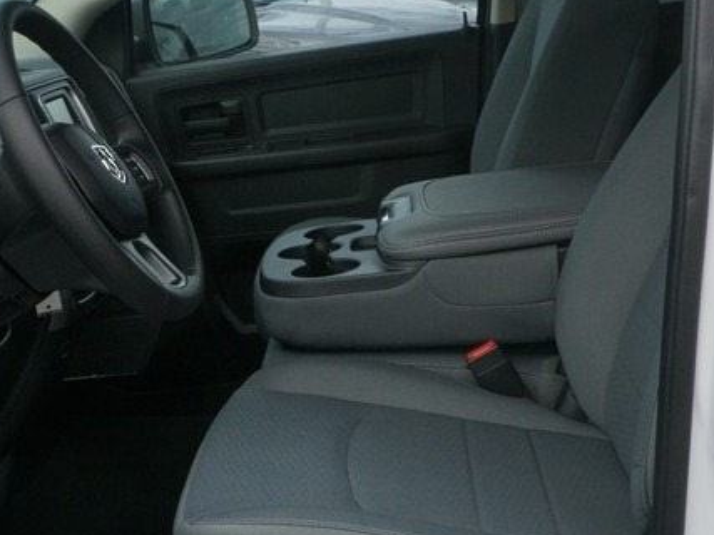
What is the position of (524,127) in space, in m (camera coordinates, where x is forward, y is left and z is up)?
(2.40, -0.32, 0.27)

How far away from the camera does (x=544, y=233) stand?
2.02 m

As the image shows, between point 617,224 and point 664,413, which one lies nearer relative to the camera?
point 664,413

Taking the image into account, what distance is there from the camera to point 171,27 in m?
3.07

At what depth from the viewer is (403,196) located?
7.68 ft

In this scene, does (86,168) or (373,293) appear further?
(373,293)

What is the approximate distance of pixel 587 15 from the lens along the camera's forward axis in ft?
7.69

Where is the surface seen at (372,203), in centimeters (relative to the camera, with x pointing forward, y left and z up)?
(305, -4, 16)

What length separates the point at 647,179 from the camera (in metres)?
1.65

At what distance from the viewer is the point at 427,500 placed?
145 centimetres

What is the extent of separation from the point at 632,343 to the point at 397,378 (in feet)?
1.49

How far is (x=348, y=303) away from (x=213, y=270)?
1023 millimetres

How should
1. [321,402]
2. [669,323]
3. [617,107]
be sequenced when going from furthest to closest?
1. [617,107]
2. [321,402]
3. [669,323]

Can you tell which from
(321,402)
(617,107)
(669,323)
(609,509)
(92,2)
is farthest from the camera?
(92,2)

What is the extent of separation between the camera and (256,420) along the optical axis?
5.51 ft

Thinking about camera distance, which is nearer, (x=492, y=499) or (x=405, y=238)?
(x=492, y=499)

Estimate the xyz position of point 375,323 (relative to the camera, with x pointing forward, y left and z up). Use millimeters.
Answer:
(2071, -30, -95)

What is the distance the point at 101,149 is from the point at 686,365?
106cm

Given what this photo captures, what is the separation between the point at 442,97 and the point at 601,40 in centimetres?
78

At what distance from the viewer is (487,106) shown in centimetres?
277

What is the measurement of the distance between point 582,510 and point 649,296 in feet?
0.91

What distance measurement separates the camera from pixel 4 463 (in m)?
2.39

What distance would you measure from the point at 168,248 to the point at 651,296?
855 millimetres
